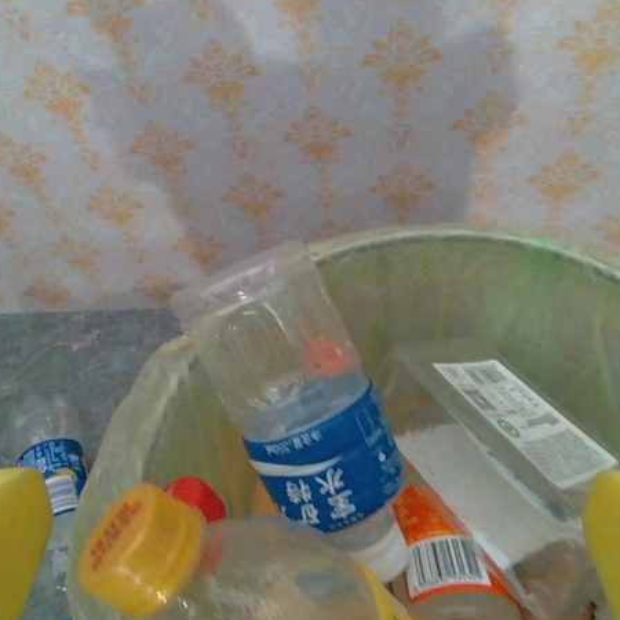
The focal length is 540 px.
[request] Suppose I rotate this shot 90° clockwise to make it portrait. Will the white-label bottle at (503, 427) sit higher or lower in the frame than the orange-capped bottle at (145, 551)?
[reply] Lower
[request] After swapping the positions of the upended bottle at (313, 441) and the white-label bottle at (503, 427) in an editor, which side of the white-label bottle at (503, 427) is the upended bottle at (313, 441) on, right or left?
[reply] Right
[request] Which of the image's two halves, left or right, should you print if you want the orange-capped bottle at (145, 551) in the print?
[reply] Left
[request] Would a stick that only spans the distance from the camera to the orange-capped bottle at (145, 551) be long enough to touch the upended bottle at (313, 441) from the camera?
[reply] No
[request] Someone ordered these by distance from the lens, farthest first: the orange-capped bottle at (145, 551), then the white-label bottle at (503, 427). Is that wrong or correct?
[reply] Wrong
